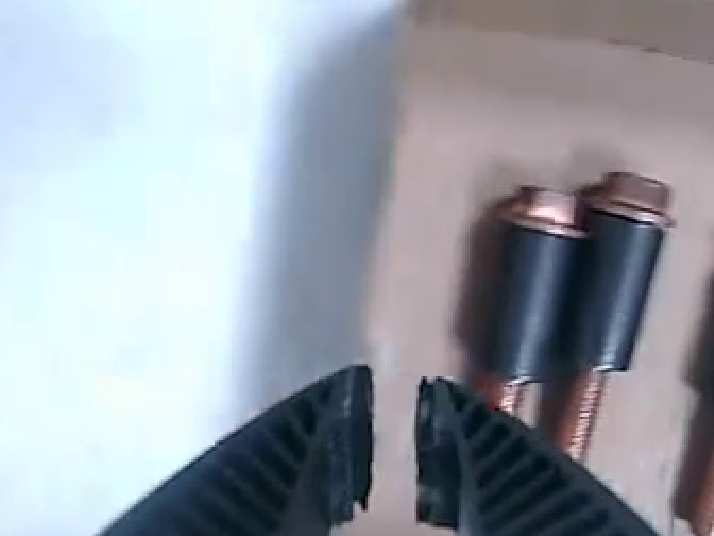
The picture puts the spot at pixel column 364, row 247 at a depth of 0.21 m.
Measured point to point, the spot at pixel column 627, row 307 and the spot at pixel column 455, row 209 are 0.04 m apart.
The spot at pixel column 627, row 307 lies at roughly 0.20 m from the camera.
The camera sees the spot at pixel column 674, row 156 at a depth of 0.21 m.
